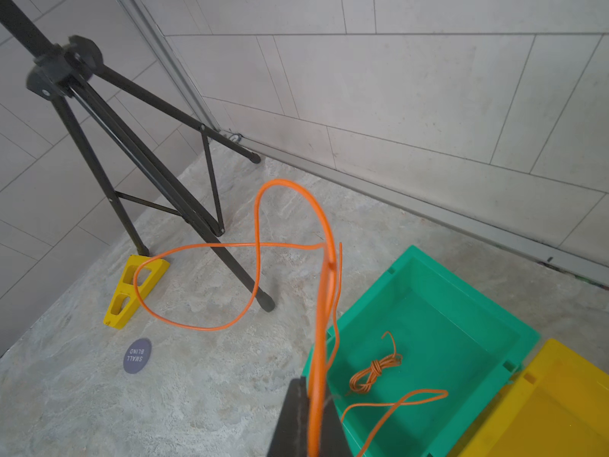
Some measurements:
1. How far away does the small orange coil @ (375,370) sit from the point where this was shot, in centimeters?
27.0cm
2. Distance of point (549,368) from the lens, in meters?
0.188m
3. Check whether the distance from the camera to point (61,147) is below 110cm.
Yes
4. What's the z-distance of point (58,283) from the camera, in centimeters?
59.9cm
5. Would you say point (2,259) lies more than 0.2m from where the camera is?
Yes
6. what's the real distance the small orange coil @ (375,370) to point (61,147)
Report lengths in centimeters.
69.5cm
